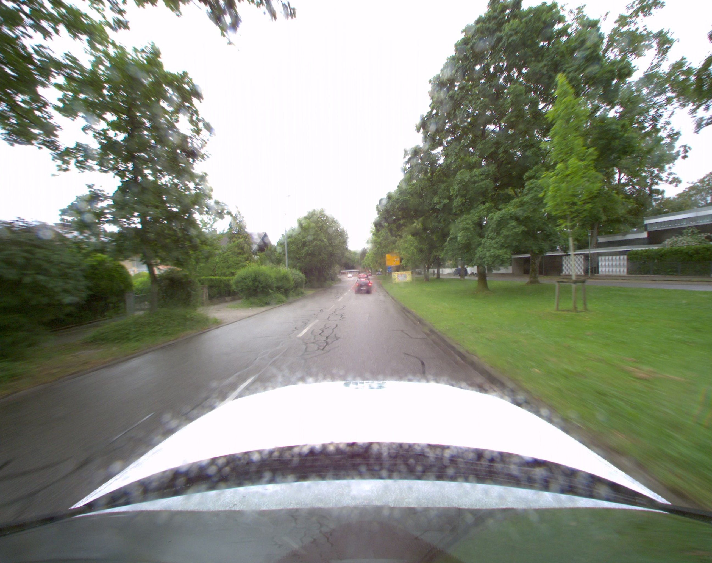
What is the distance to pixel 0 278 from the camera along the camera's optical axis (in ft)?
17.2

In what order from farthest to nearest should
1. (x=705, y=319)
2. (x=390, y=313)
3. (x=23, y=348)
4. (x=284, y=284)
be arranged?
(x=284, y=284)
(x=390, y=313)
(x=705, y=319)
(x=23, y=348)

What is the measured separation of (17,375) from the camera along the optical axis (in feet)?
15.2

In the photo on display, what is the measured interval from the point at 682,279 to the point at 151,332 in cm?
3354

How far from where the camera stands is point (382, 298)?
64.4 feet

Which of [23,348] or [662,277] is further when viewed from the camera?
[662,277]

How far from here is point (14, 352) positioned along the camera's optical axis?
5.08 m

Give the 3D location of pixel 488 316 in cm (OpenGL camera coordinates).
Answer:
(420, -117, -877)

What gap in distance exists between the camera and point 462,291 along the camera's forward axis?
63.1ft

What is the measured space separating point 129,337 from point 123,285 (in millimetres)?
5218

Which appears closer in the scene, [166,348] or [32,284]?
[32,284]

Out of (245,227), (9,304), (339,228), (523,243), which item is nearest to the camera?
(9,304)

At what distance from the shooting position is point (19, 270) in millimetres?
4768

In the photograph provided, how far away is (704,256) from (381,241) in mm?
40521

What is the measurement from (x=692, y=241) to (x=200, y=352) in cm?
4072

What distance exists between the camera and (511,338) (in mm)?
5687

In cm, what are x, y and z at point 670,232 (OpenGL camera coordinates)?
(3321, 495, -2859)

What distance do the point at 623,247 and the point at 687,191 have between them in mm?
30588

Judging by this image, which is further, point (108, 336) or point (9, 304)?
point (108, 336)

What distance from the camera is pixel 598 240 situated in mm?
34381

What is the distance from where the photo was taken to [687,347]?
4564mm

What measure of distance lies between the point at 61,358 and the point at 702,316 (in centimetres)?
1529

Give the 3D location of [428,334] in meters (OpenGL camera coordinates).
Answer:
(1.80, -1.45, -7.12)
